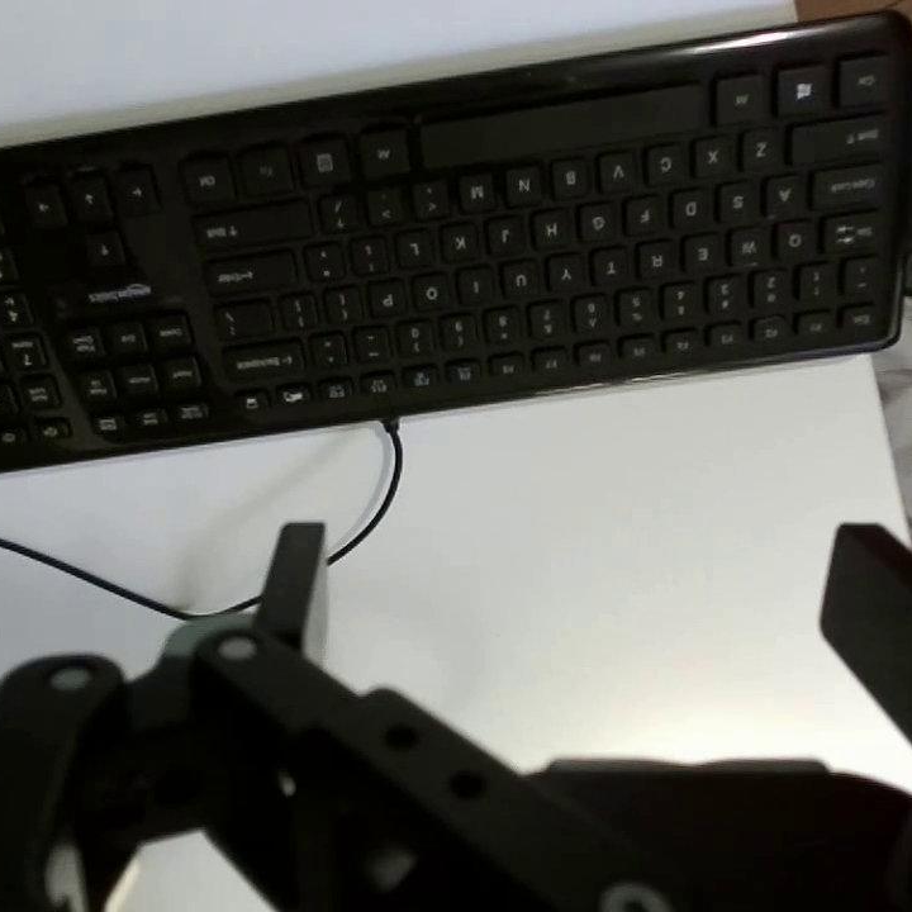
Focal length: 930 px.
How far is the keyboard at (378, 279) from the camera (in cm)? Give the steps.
Real size: about 13.5 cm
Edges: (351, 94), (399, 416)
Size in pixels = sqrt((399 - 351)^2 + (416 - 94)^2) = 326 px
Distance from the camera = focal length * real size / size in pixels = 930 * 13.5 / 326 = 38.5 cm
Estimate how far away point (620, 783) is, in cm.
9.4
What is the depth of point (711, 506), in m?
0.464
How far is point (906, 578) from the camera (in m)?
0.136
